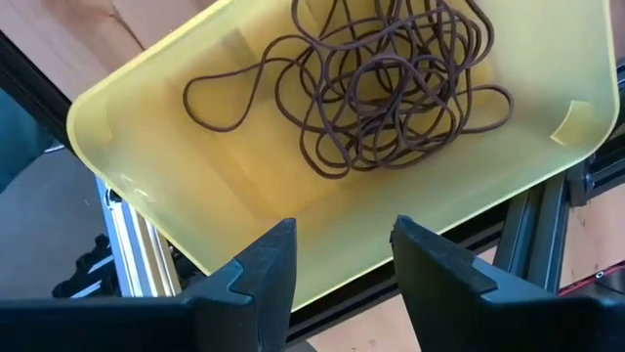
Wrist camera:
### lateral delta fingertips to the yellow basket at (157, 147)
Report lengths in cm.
left: 9.0

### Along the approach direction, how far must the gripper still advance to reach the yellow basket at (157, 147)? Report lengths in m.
0.054

